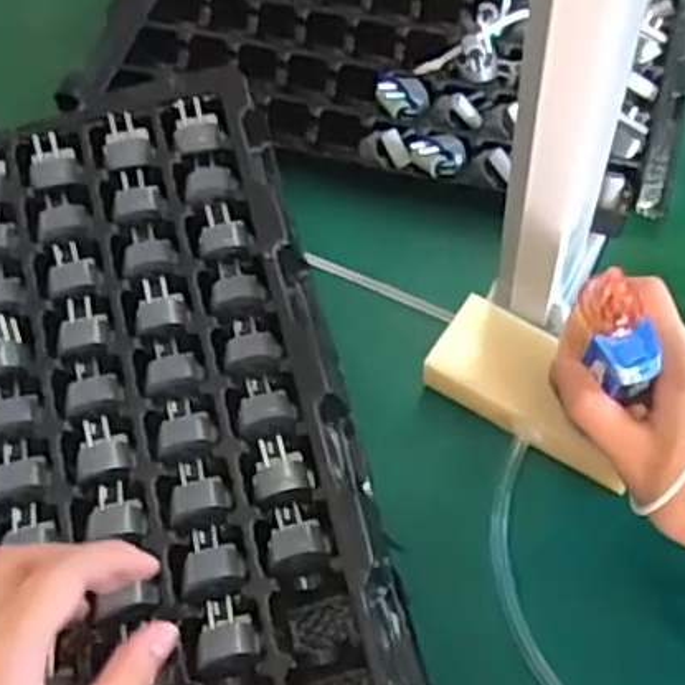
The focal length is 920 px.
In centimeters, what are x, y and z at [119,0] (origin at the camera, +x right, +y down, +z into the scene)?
(-13.9, -21.3, 61.4)

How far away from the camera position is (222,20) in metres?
0.617

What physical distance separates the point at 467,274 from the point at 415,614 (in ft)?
0.671

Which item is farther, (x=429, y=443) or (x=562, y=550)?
(x=429, y=443)

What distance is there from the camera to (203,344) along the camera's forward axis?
1.422 ft

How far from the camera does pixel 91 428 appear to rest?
1.390ft

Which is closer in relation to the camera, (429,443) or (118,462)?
(118,462)

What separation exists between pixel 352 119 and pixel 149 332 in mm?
196

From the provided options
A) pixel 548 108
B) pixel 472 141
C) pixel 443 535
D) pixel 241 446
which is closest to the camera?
pixel 548 108

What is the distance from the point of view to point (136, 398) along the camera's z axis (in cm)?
42.3

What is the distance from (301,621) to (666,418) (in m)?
0.180

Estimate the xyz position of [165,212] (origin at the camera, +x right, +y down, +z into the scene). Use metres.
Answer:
(-0.086, -0.063, 0.469)

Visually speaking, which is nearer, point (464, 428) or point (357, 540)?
point (357, 540)

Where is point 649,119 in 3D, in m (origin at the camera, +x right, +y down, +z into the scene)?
(0.178, -0.129, 0.534)

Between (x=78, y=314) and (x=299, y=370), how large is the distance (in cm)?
11.5

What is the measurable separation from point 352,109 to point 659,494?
298 millimetres

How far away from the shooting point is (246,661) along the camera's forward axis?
36.4 cm

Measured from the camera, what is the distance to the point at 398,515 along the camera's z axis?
0.476m

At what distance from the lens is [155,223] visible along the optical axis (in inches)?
18.80

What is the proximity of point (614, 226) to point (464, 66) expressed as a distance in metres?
0.140

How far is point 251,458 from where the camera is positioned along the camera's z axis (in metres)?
0.406

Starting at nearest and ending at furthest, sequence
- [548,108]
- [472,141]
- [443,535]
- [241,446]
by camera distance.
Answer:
[548,108], [241,446], [443,535], [472,141]

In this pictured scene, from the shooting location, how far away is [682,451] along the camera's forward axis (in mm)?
376
